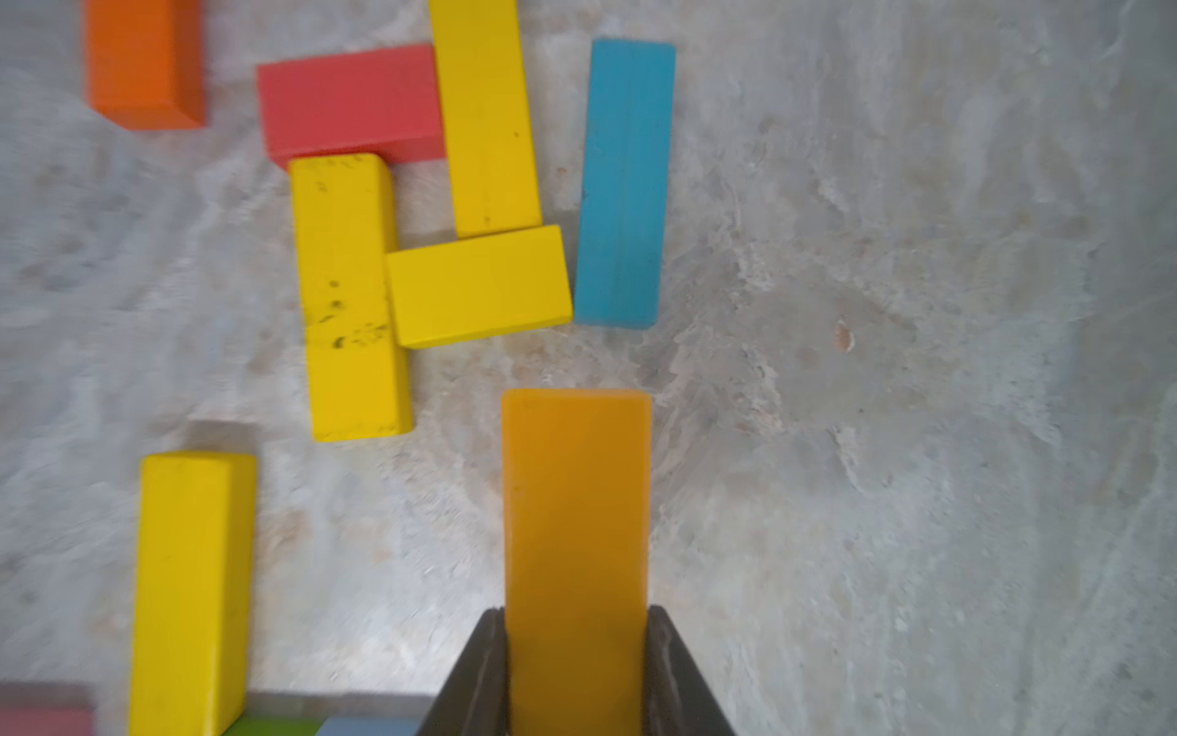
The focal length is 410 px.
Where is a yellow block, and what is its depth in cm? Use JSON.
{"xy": [574, 435], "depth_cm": 7.8}
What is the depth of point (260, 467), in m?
0.157
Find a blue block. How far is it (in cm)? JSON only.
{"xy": [631, 85], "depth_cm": 14.8}
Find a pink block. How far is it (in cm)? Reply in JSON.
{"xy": [349, 103], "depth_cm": 14.5}
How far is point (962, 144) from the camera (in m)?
0.164
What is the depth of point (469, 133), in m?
0.147
